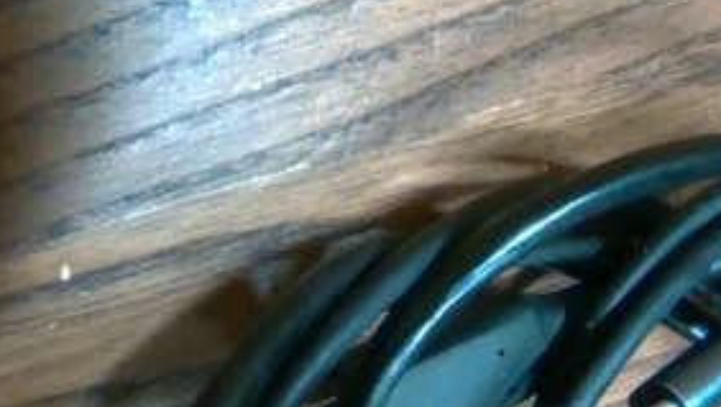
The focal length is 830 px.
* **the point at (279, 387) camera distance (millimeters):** 90
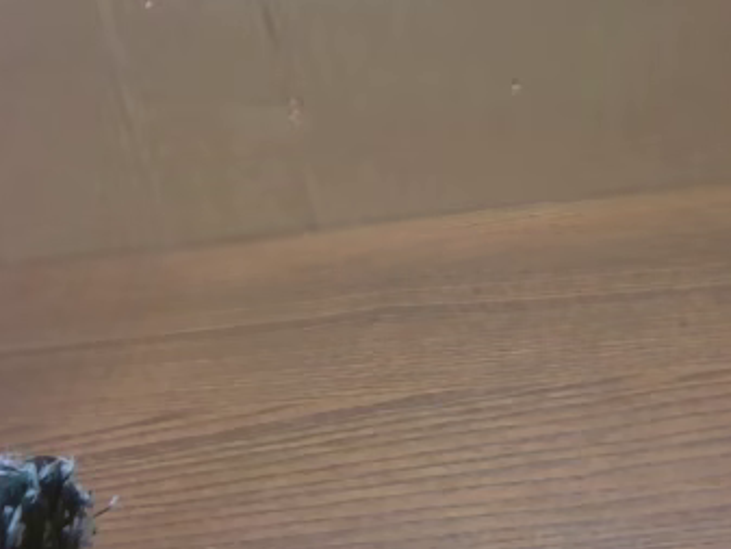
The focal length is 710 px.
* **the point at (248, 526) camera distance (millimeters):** 352
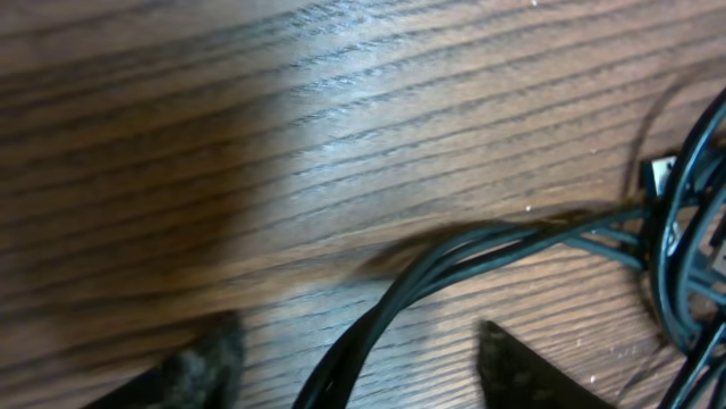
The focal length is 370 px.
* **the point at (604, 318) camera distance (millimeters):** 142
